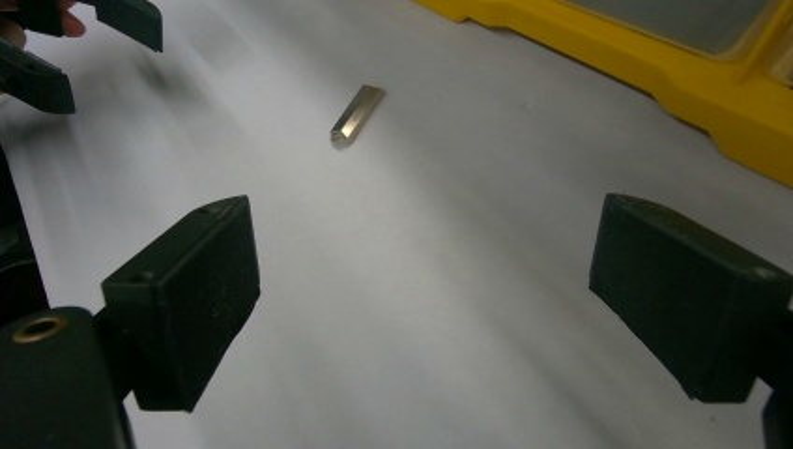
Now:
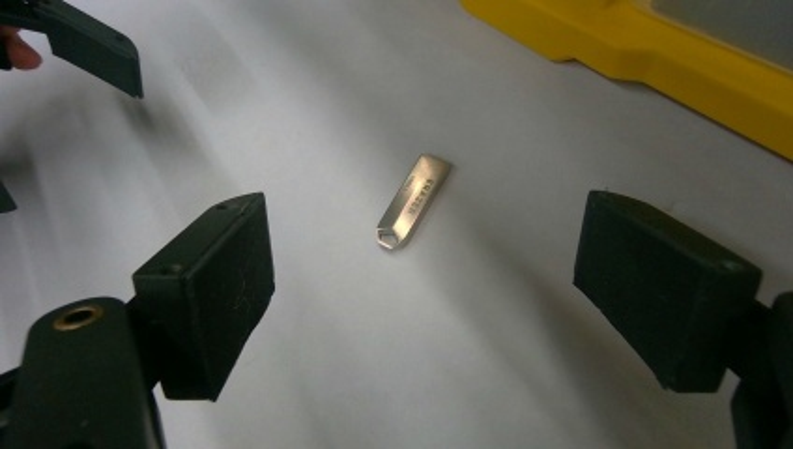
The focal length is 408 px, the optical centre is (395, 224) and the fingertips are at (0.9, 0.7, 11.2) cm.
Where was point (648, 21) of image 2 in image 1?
out of view
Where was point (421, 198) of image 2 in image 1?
[361, 112]
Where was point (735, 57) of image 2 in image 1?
[551, 1]
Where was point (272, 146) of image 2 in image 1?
[259, 90]
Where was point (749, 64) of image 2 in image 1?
[558, 5]
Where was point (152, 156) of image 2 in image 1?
[166, 106]
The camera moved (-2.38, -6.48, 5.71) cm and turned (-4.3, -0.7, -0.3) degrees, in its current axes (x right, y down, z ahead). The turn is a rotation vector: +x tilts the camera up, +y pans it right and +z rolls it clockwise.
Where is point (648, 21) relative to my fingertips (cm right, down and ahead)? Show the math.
Same point in image 1: out of view, so can't triangulate
Depth by eye ≈ 12.4 cm
Right of the camera = (x − centre x) × depth ÷ focal length = (648 − 395) × 12.4 ÷ 408 = 7.7 cm
Down from the camera = (y − centre y) × depth ÷ focal length = (21 − 224) × 12.4 ÷ 408 = -6.2 cm
Offset = (right, down, depth) − fingertips = (7.7, -6.2, 12.4) − (0.9, 0.7, 11.2) = (6.8, -6.9, 1.2) cm
Would closing now pinch that exact spot? no
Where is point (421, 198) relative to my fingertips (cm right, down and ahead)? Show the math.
Same point in image 1: (361, 112)
Lens distortion: small
Without the rotation = (361, 112) rotated by (4.3, 0.7, 0.3) degrees = (366, 78)
Shift in y = 78 − 198 = -120 px
Pixels from centre = 78 − 224 = -146 px
Depth = (focal length × move down − pixels from centre × move ahead) ÷ shift = (408 × (-6.48) − (-146) × 5.71) ÷ (-120) = (-2643.84 − (-833.66)) ÷ (-120) = -1810.18 ÷ (-120) = 15.1 cm
Right of the camera = (x − centre x) × depth ÷ focal length = (421 − 395) × 15.1 ÷ 408 = 1.0 cm
Down from the camera = (y − centre y) × depth ÷ focal length = (198 − 224) × 15.1 ÷ 408 = -1.0 cm
Offset = (right, down, depth) − fingertips = (1.0, -1.0, 15.1) − (0.9, 0.7, 11.2) = (0.1, -1.7, 3.9) cm
Would closing now pinch that exact spot? no
